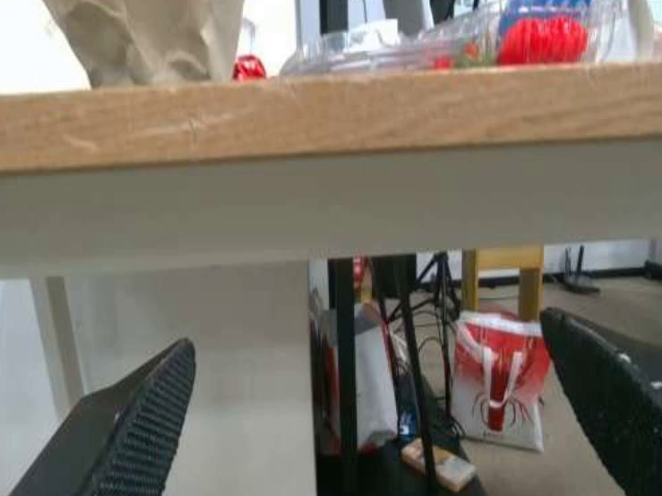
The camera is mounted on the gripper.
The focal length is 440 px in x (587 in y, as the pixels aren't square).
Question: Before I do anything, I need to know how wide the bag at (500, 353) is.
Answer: around 0.26m

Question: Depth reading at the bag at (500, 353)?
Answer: around 1.34m

